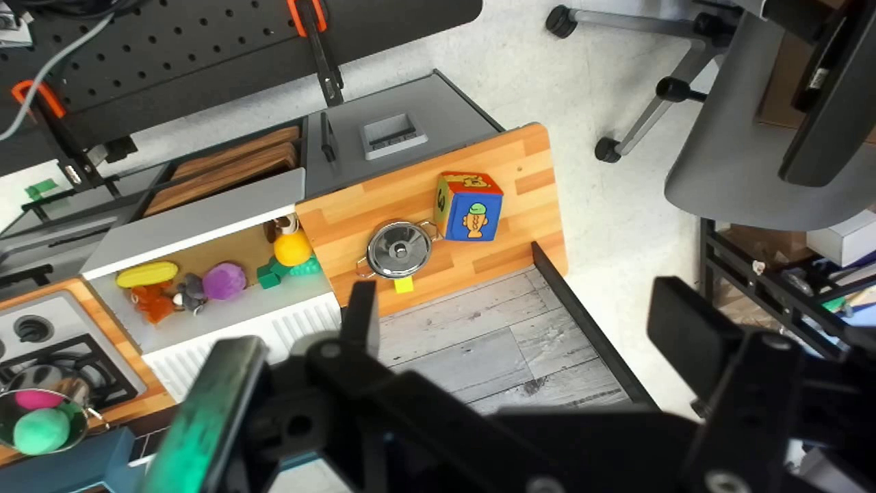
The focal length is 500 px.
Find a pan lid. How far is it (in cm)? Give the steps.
Pixel: (400, 245)
Edges: (367, 249), (430, 249)
Apparent size = 430 - 367 = 63 px
Physical size: about 9.9 cm
Depth = focal length * physical size / apparent size = 500 * 9.9 / 63 = 78.6 cm
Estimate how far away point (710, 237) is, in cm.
154.5
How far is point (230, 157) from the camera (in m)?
1.088
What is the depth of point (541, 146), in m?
0.752
